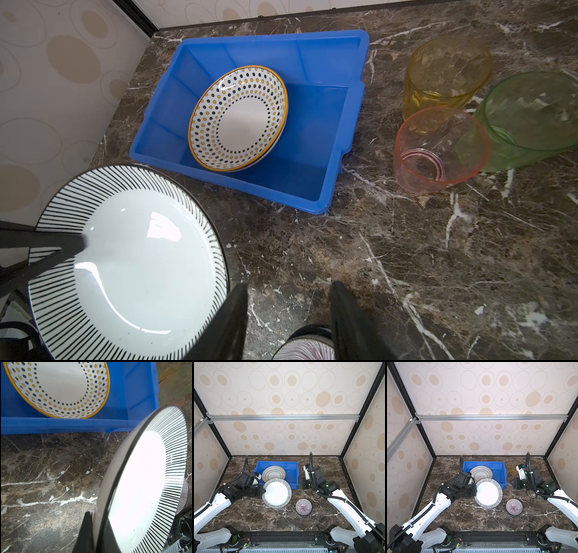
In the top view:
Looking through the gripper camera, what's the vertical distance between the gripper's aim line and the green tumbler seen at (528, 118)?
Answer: up by 4.8 cm
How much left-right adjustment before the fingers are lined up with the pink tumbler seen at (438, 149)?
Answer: right by 21.5 cm
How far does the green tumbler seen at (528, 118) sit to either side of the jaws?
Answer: right by 23.7 cm
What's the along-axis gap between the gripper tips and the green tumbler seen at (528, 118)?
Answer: roughly 13.7 cm
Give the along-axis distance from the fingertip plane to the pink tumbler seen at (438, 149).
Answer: roughly 21.0 cm
